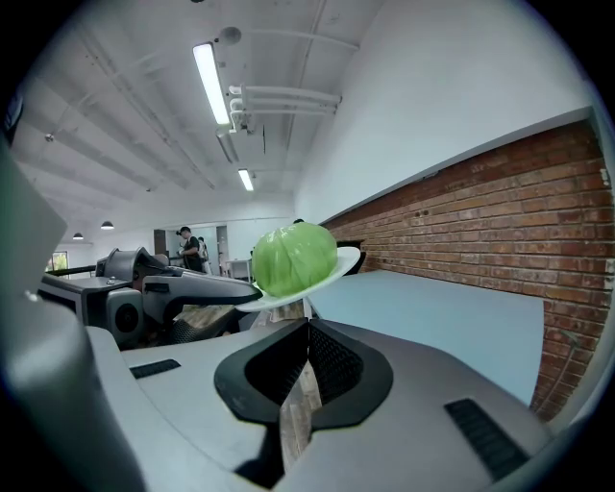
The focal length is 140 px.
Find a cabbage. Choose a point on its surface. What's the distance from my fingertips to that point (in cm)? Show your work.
Where the fingertips would meet: at (300, 315), depth ≈ 10.7 cm
Cabbage: at (293, 257), depth ≈ 12.5 cm
Ahead = object depth - fingertip depth = 12.5 - 10.7 = 1.8 cm
Right of the fingertips ≈ -0.7 cm
Down from the fingertips ≈ -4.4 cm
Straight-line distance = √(ahead² + right² + down²) = √(1.8² + (-0.7)² + (-4.4)²) = 4.8 cm
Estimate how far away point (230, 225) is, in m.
4.502
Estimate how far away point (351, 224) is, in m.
1.733
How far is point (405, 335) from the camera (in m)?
0.335
